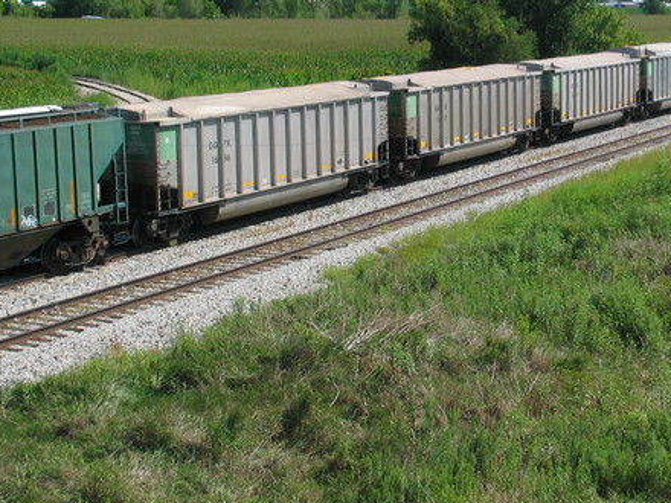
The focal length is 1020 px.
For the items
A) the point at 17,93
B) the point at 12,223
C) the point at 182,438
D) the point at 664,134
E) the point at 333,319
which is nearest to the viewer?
the point at 182,438

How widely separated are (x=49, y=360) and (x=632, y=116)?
107ft

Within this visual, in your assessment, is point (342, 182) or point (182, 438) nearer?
point (182, 438)

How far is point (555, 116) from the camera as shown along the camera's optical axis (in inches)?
1402

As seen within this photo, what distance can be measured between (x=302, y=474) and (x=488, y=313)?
5.32 meters

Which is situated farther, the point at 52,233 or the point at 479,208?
the point at 479,208

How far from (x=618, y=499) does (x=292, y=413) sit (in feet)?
12.7

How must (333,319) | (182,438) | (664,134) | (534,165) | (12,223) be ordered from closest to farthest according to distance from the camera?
1. (182,438)
2. (333,319)
3. (12,223)
4. (534,165)
5. (664,134)

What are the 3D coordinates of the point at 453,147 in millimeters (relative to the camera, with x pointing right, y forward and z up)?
(3546, 30210, 3134)

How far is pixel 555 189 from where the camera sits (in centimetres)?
2629

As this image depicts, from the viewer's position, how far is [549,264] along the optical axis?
59.8 feet

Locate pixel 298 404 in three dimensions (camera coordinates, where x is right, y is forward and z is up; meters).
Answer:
(-0.42, 12.25, -1.80)

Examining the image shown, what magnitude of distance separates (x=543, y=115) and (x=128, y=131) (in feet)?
60.5

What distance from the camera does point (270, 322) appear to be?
48.3ft

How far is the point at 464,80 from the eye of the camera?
1212 inches

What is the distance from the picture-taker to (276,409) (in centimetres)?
1224

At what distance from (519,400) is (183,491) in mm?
4362

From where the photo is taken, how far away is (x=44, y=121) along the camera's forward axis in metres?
20.1

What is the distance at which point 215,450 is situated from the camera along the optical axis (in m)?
11.3

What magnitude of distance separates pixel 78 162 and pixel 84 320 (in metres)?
4.28

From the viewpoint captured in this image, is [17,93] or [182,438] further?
[17,93]

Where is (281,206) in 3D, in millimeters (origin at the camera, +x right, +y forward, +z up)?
(-1324, 25399, 1126)

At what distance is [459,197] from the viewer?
26.7 m
